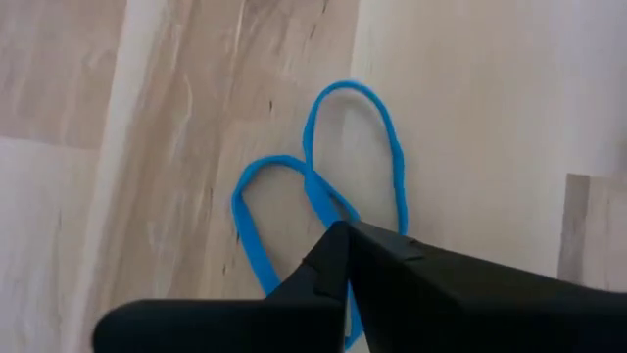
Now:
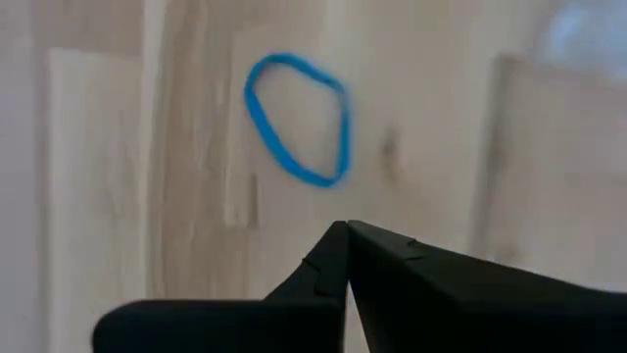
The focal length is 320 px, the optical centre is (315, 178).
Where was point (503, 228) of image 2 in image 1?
out of view
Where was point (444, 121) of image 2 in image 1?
[508, 252]
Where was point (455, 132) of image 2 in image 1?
hidden
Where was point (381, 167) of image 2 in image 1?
hidden
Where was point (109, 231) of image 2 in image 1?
out of view
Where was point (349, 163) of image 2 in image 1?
hidden
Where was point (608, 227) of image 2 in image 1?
out of view
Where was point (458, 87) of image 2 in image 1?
[528, 207]
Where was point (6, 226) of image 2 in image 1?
out of view
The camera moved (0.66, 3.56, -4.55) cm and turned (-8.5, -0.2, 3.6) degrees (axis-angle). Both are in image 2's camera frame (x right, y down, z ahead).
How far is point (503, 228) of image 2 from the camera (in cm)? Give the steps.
Same point in image 1: out of view, so can't triangulate
Estimated depth ~ 17.4 cm
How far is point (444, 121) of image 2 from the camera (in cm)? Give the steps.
Same point in image 1: (508, 252)
Lens distortion: small
With the camera's turn undone = (508, 252) rotated by (8.5, 0.2, -3.6) degrees = (508, 191)
Shift in y = 191 - 121 = 70 px
Pixels from centre = 191 - 178 = 13 px
Depth = (focal length * move down - pixels from centre * move ahead) / shift = (320 * 3.56 - 13 * (-4.55)) / 70 = (1139.2 - (-59.15)) / 70 = 1198.35 / 70 = 17.1 cm
